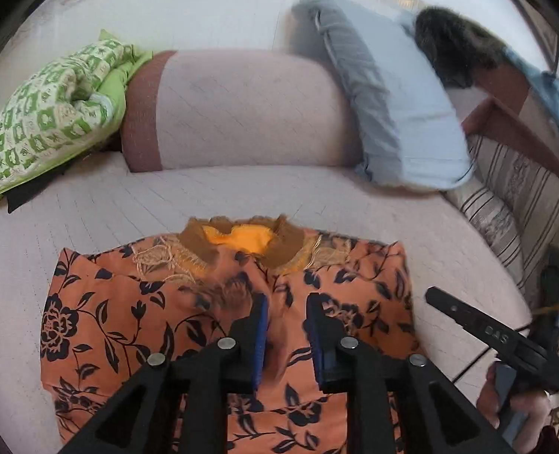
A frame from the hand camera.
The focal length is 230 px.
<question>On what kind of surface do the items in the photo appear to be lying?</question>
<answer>A bed with a light grey sheet</answer>
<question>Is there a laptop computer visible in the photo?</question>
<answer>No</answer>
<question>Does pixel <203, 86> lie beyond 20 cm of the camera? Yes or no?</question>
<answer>Yes</answer>
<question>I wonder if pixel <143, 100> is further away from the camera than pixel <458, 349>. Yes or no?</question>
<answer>Yes</answer>
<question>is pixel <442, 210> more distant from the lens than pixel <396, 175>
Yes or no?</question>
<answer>Yes</answer>
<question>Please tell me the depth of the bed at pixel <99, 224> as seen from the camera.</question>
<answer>27.7 cm</answer>
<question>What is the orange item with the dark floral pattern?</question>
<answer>A garment</answer>
